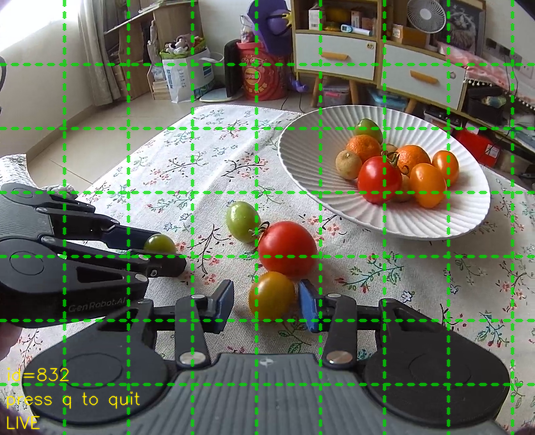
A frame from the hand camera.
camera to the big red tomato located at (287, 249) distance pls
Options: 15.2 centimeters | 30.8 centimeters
15.2 centimeters
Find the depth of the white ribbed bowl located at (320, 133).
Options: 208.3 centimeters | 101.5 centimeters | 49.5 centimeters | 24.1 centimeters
24.1 centimeters
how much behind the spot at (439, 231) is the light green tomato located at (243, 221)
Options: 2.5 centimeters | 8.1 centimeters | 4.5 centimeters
4.5 centimeters
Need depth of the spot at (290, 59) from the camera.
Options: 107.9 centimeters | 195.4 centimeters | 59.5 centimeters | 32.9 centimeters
107.9 centimeters
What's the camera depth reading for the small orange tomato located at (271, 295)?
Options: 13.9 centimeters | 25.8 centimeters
13.9 centimeters
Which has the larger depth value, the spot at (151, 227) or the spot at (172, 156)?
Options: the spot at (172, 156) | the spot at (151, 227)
the spot at (172, 156)
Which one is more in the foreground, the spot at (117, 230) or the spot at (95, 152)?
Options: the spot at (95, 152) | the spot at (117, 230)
the spot at (117, 230)
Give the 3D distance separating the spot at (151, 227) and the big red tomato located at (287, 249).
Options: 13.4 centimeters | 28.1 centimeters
13.4 centimeters
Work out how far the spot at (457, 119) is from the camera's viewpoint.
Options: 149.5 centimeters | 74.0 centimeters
74.0 centimeters
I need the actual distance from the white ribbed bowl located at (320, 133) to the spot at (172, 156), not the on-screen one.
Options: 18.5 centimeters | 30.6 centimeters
18.5 centimeters
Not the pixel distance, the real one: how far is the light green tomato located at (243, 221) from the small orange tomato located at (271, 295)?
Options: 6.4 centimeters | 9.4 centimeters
6.4 centimeters
